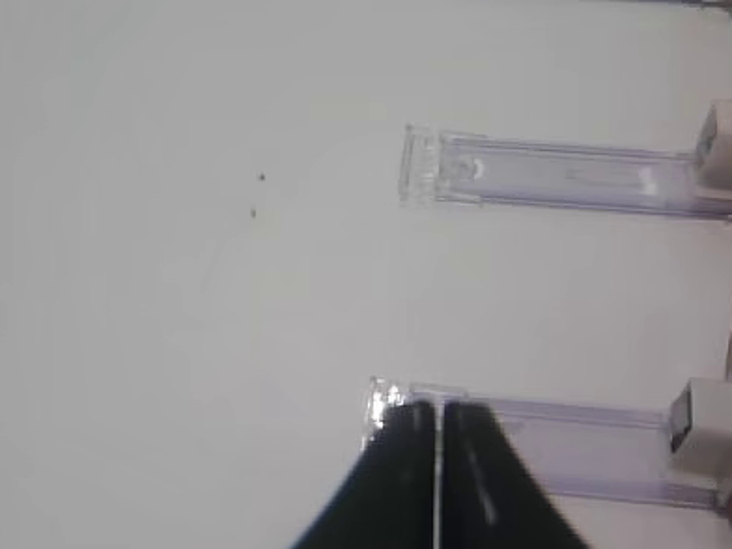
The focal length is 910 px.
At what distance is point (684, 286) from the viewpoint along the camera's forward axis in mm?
361

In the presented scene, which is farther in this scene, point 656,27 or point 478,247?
point 656,27

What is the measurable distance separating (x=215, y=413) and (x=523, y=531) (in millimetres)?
285

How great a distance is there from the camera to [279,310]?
0.38 meters

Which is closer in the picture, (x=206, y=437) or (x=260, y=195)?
(x=206, y=437)

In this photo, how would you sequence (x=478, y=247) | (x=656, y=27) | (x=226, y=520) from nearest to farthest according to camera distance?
(x=226, y=520)
(x=478, y=247)
(x=656, y=27)

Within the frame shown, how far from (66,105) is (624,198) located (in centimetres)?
27.4

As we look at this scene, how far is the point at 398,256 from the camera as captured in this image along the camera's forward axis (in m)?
0.39

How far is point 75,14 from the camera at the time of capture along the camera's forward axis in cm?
49.9

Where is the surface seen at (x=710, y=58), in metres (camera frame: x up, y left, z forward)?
(0.105, -0.167, 0.431)

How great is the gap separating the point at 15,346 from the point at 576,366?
0.738ft

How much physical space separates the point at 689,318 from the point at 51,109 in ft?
1.04

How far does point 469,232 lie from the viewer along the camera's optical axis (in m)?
0.39

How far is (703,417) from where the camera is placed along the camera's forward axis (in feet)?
0.93

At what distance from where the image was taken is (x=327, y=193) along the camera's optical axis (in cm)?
41.2

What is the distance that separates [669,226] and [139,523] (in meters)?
0.24

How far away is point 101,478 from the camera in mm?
350

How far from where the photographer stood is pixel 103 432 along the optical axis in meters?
0.36

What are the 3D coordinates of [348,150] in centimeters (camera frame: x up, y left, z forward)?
(5.8, 0.8, 42.6)

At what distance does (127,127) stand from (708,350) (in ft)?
0.94

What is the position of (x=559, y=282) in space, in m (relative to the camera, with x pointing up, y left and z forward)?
(-0.004, -0.079, 0.370)

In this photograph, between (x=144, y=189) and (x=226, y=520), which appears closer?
(x=226, y=520)

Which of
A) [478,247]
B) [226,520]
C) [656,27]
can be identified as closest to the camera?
[226,520]
